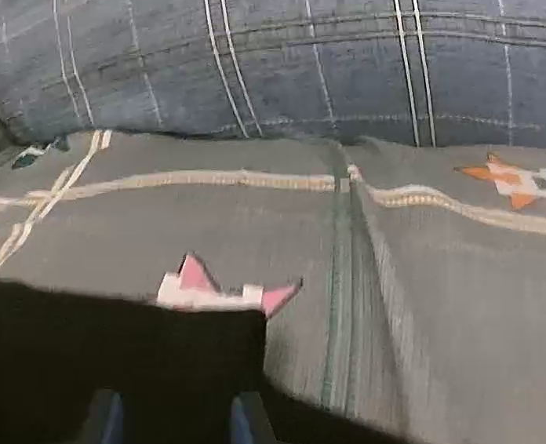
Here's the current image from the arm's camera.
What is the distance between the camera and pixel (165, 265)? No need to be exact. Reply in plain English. The picture puts pixel (165, 265) at a depth of 26 centimeters.
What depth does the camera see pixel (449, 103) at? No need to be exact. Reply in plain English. Pixel (449, 103) has a depth from the camera of 37 centimeters.
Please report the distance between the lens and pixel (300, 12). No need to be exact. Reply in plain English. The distance between the camera and pixel (300, 12) comes out to 36 centimeters.
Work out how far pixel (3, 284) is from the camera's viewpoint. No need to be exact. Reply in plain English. Pixel (3, 284) is at a depth of 23 centimeters.
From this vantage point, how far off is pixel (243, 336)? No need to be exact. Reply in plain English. From the look of it, pixel (243, 336) is 19 centimeters from the camera.
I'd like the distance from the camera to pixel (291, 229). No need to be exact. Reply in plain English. Looking through the camera, pixel (291, 229) is about 28 centimeters away.
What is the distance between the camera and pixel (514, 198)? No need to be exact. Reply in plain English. Relative to the camera, pixel (514, 198) sits at a depth of 30 centimeters.
